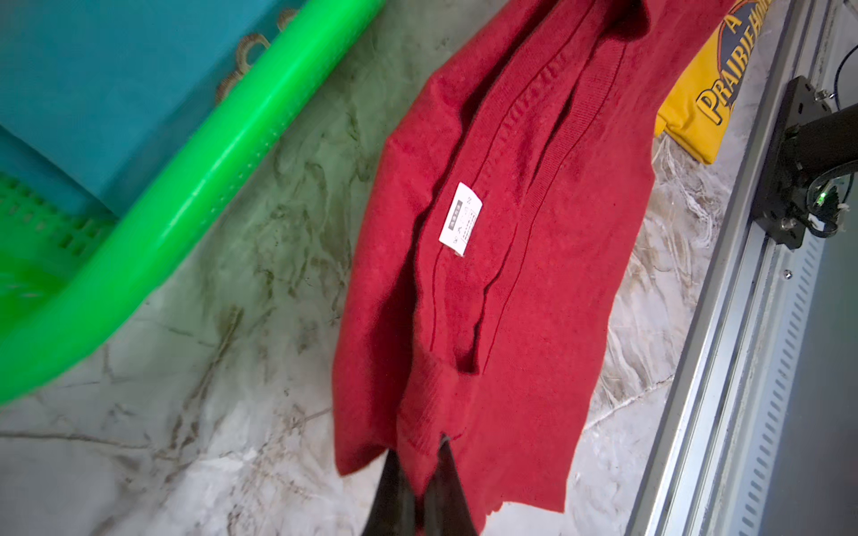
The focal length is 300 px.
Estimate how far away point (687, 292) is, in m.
0.285
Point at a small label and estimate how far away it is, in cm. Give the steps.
Pixel: (466, 205)
Edges: (451, 247), (471, 191)
Size in pixels = √((471 - 451)² + (247 - 191)²) = 59 px
True size ≈ 2.7 cm
Depth = focal length × true size / size in pixels = 300 × 2.7 / 59 = 13.7 cm
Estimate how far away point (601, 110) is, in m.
0.177
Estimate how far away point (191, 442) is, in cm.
16.3
